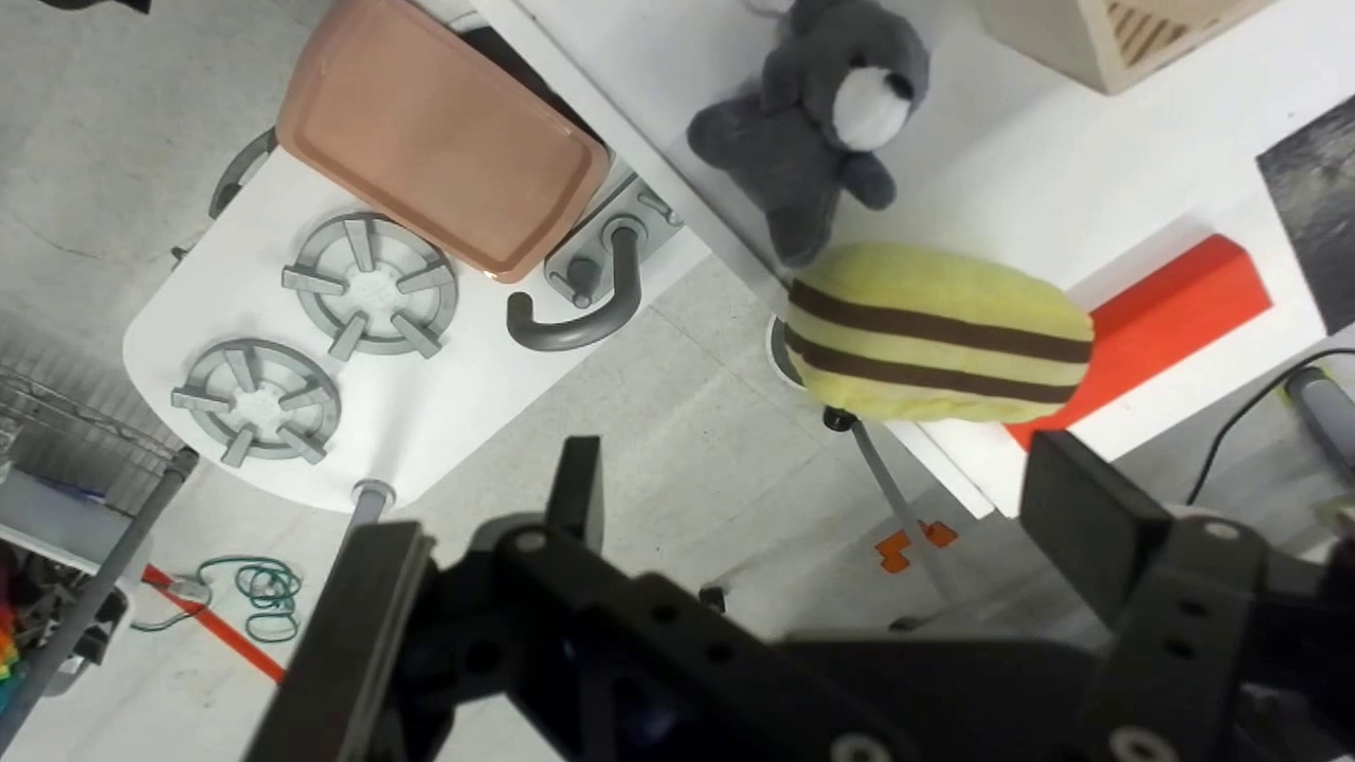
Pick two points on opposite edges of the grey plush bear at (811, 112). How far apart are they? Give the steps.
True size ≈ 4.5 cm
Endpoints: (763, 70), (895, 185)
Size in the image = √((895 - 763)² + (185 - 70)²) = 175 px
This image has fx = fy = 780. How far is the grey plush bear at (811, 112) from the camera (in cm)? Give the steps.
Distance from the camera = focal length × true size / size in the image = 780 × 4.5 / 175 = 20.1 cm
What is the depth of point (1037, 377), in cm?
21.9
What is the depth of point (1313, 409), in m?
1.186
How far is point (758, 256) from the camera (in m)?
0.249
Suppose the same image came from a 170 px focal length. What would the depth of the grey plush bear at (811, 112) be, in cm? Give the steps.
Distance from the camera = focal length × true size / size in the image = 170 × 4.5 / 175 = 4.4 cm
